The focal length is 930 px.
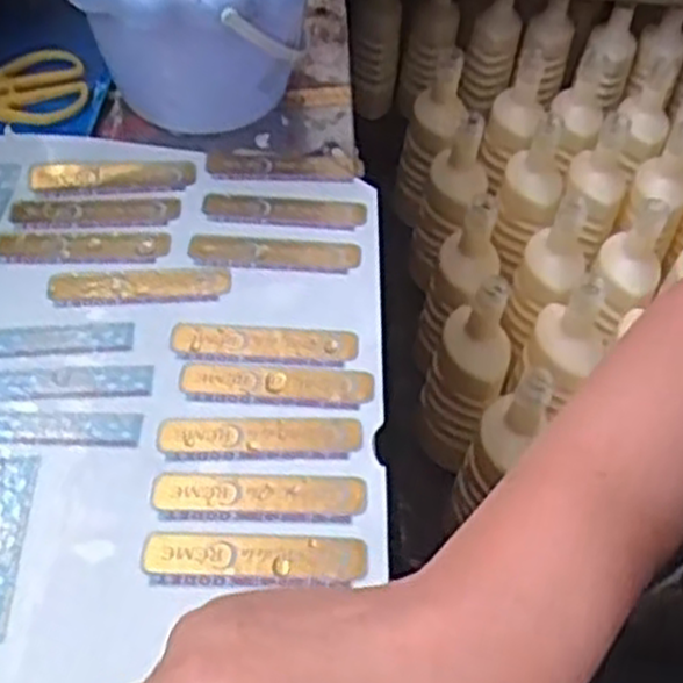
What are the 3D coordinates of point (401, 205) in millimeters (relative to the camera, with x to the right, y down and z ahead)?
(83, -190, 1279)

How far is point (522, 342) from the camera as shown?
108.2 cm

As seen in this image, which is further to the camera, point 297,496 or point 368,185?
point 368,185

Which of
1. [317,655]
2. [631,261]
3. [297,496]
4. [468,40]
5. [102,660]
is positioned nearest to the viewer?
[317,655]

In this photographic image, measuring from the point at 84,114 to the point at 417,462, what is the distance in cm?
60.8

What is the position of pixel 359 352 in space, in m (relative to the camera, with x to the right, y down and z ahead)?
(0.009, 0.005, 0.467)

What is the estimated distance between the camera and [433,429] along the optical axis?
100.8 cm

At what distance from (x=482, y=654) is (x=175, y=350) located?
0.895 ft

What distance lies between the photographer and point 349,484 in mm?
422

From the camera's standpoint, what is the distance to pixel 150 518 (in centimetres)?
40.8

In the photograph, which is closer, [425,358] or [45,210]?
[45,210]

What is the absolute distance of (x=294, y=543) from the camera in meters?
0.404

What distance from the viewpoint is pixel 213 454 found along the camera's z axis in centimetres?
42.8

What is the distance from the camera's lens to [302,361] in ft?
1.521

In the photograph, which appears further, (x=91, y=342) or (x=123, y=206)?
(x=123, y=206)

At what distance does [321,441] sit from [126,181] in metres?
0.206

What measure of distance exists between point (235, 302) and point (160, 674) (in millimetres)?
278

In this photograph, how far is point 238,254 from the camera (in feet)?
1.665

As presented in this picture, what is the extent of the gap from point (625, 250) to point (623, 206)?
138mm

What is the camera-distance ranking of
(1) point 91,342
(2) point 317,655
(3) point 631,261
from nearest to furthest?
(2) point 317,655 < (1) point 91,342 < (3) point 631,261

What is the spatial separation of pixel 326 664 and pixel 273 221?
335 mm

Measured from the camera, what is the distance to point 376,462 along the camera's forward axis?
0.427m

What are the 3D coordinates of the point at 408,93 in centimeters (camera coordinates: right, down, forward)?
(10.3, -38.3, 141.5)
